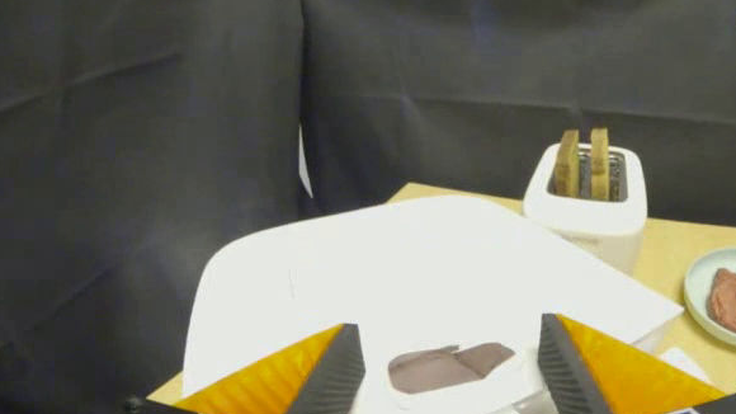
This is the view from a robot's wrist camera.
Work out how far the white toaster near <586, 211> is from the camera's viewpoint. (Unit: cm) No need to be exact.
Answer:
37 centimetres.
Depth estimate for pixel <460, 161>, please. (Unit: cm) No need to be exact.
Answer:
85 centimetres.
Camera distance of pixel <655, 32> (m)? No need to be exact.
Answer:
0.50 metres.
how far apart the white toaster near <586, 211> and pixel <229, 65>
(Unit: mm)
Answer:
842 millimetres.
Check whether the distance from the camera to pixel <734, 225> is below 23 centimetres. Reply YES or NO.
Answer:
NO.
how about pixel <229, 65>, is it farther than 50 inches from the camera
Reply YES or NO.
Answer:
NO.
